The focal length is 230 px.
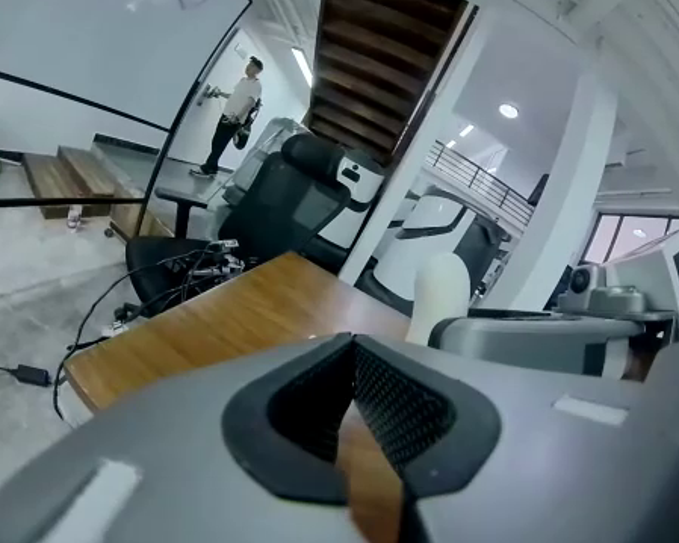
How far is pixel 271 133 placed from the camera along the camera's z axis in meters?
1.963

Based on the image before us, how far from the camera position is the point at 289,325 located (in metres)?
0.378

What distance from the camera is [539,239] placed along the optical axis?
99.4 cm

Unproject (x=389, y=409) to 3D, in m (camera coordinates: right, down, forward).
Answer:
(0.018, 0.053, 0.082)

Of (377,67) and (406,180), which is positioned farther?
(377,67)

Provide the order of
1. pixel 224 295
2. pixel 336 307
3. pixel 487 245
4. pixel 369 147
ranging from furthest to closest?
pixel 369 147 > pixel 487 245 > pixel 336 307 > pixel 224 295

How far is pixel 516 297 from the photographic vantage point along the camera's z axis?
103.1cm

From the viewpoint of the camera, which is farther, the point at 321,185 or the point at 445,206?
the point at 445,206

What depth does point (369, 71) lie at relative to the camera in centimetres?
172.6

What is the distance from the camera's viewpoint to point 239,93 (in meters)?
2.257

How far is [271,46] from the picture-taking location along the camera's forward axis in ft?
8.094

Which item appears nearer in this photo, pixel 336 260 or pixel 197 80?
pixel 197 80

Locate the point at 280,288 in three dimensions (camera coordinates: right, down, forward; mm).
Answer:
(-120, 36, 466)

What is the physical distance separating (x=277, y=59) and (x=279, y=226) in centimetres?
393.1

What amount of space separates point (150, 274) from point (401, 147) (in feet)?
9.442

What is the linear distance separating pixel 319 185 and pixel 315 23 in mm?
2692

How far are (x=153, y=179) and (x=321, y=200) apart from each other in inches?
39.54

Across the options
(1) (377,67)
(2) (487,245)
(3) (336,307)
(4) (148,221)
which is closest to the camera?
(3) (336,307)

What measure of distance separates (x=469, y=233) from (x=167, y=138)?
6.475 feet

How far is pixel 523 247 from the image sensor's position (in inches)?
43.42

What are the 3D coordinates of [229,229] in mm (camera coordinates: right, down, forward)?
(-527, -187, 1019)

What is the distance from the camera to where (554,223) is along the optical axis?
0.911m

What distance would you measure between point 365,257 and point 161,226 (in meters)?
1.290
